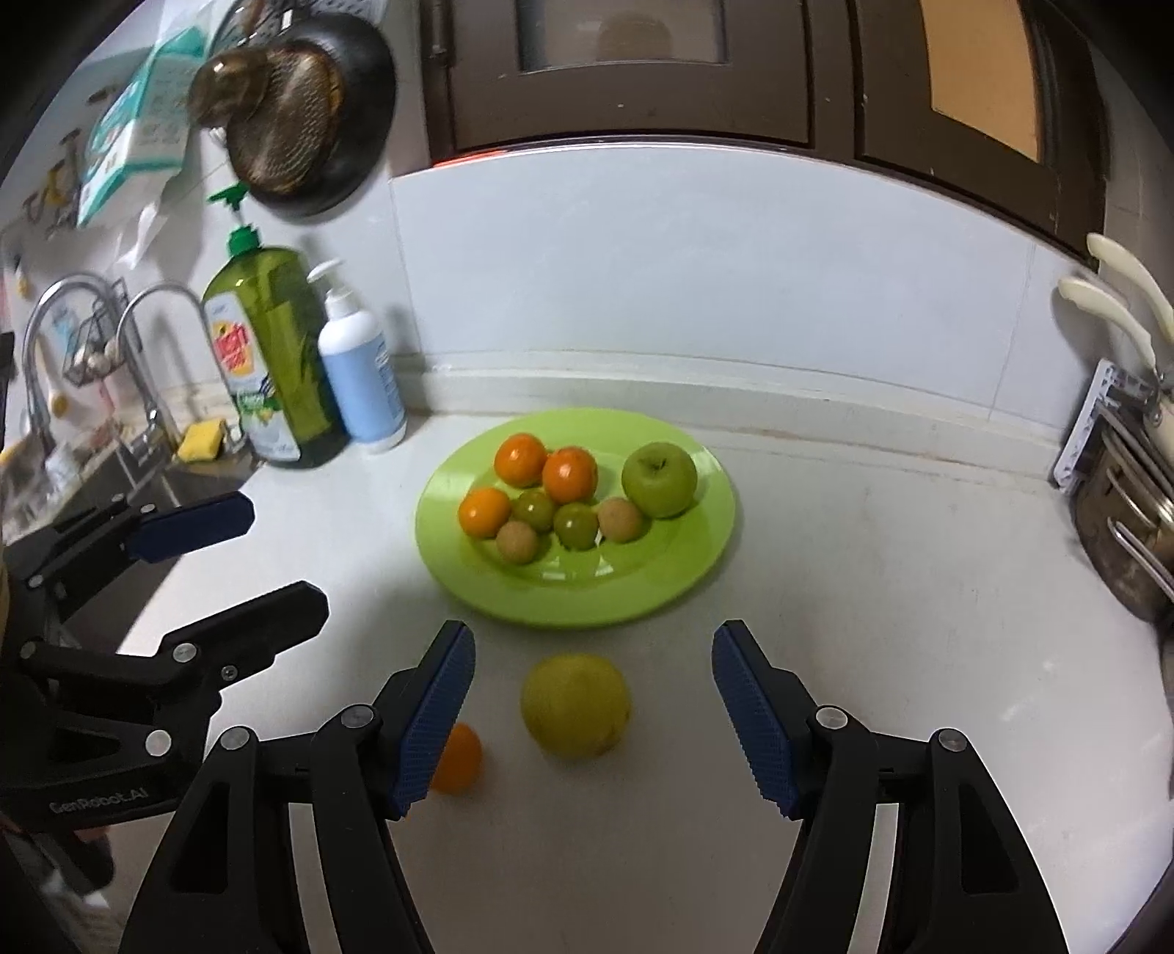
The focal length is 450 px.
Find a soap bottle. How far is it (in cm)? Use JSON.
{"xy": [352, 343], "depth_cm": 32.5}
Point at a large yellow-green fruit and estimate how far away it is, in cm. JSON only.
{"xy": [577, 704], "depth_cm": 17.3}
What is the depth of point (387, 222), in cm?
33.0
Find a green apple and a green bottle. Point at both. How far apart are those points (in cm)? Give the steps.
Green apple: at (658, 478), depth ≈ 28.0 cm
Green bottle: at (263, 310), depth ≈ 28.3 cm
Gap in the image plane ≈ 35.5 cm
Depth gap = 28.3 - 28.0 = 0.3 cm
Total distance = sqrt(gap in the image plane^2 + depth gap^2) = sqrt(35.5^2 + 0.3^2) = 35.5 cm
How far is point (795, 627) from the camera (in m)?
0.241
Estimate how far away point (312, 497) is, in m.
0.358
